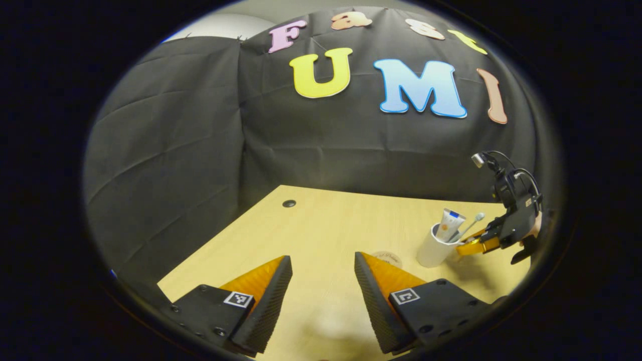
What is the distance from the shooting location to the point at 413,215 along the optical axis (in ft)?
1.729

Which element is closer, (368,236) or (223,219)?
(368,236)

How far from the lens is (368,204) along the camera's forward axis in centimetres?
63.3

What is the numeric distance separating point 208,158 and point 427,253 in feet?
3.689

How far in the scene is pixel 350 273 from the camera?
1.103 feet

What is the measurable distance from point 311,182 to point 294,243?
18.51 inches

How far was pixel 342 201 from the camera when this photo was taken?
67.3cm

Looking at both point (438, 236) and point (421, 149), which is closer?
point (438, 236)

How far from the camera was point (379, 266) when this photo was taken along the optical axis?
0.109 m

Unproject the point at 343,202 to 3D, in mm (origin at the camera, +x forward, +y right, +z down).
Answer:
(663, 93, 99)

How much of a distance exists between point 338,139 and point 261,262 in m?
0.660

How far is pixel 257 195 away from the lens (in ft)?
3.561

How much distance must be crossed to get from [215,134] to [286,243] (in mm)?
847

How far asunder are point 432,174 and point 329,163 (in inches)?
20.19

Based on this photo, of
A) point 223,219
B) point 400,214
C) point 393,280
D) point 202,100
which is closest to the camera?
point 393,280

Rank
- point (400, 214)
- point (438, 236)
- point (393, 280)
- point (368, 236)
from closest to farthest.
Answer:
point (393, 280) < point (438, 236) < point (368, 236) < point (400, 214)

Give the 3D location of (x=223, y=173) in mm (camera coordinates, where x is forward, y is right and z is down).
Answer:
(886, -628, -63)

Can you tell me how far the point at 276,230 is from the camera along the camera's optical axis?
0.516 metres

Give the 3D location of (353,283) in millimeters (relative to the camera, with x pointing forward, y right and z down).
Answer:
(305, 77, 276)

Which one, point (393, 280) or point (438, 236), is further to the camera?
point (438, 236)

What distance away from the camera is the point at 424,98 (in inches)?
19.43

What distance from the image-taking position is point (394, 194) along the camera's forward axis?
0.718 meters

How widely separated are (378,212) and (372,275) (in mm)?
517
